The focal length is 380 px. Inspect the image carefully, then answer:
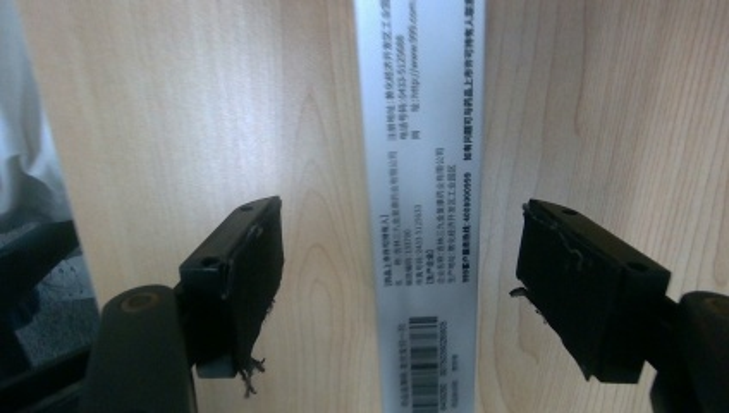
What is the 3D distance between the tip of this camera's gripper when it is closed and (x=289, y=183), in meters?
0.090

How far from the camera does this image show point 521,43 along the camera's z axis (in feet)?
0.549

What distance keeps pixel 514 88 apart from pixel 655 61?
6.5 centimetres

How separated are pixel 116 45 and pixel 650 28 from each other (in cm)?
23.9

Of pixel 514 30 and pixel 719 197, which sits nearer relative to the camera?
pixel 514 30

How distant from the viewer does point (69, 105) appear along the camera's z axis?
17.4cm

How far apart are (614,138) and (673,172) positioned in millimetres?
38

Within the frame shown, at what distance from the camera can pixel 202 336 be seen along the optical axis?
0.071 metres

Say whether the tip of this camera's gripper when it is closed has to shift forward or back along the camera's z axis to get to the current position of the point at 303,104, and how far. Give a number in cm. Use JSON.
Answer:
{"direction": "forward", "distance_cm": 6.3}

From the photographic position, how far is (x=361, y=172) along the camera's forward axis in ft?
0.611

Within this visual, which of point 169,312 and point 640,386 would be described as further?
point 640,386

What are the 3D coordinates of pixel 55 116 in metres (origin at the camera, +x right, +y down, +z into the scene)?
(-0.146, -0.043, 0.176)

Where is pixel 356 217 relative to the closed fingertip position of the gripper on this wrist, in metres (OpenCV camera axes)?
(-0.012, -0.001, 0.082)

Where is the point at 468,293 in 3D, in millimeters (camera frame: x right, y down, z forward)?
(32, 27, 116)

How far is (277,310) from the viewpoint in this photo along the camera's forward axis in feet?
0.697

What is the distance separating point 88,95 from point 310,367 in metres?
0.185

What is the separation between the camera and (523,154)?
0.184 meters

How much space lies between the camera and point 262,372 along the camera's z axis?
0.741 feet

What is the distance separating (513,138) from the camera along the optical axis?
7.13 inches

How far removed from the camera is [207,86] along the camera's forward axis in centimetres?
17.2

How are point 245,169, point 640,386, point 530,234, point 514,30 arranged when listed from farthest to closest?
point 640,386
point 245,169
point 514,30
point 530,234

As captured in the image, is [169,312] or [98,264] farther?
[98,264]

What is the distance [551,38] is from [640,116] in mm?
59

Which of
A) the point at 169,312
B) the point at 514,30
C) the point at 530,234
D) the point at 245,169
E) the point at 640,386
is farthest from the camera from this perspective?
the point at 640,386

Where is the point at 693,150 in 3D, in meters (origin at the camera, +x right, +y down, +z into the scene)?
(0.163, -0.027, 0.184)

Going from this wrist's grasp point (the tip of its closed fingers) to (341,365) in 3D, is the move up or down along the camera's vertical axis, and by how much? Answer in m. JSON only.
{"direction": "down", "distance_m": 0.090}

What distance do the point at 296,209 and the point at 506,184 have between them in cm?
10.7
